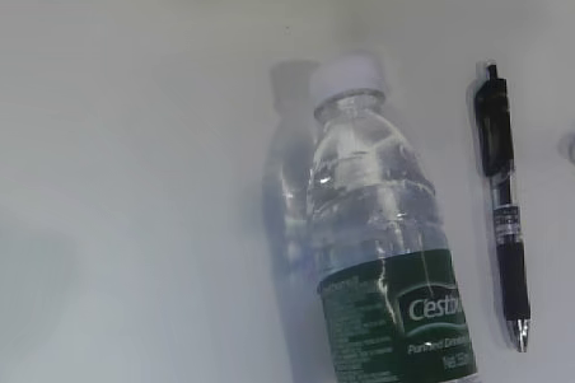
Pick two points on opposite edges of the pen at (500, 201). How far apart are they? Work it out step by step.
True size ≈ 14.7 cm
Edge pixels: (487, 65), (516, 347)
Apparent size = √((516 − 487)² + (347 − 65)²) = 283 px
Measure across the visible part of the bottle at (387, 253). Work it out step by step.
True size ≈ 5.6 cm
Edge pixels: (316, 271), (445, 240)
Apparent size = √((445 − 316)² + (271 − 240)²) = 133 px
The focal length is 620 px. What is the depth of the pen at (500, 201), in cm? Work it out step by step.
Distance from the camera = focal length × true size / apparent size = 620 × 14.7 / 283 = 32.2 cm
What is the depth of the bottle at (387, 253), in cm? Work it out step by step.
Distance from the camera = focal length × true size / apparent size = 620 × 5.6 / 133 = 26.1 cm
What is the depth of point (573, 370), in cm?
31.6
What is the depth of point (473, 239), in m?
0.320
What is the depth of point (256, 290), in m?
0.308
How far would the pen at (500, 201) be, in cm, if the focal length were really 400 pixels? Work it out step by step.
Distance from the camera = focal length × true size / apparent size = 400 × 14.7 / 283 = 20.8 cm
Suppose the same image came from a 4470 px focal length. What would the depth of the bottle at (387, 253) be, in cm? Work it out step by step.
Distance from the camera = focal length × true size / apparent size = 4470 × 5.6 / 133 = 188.2 cm
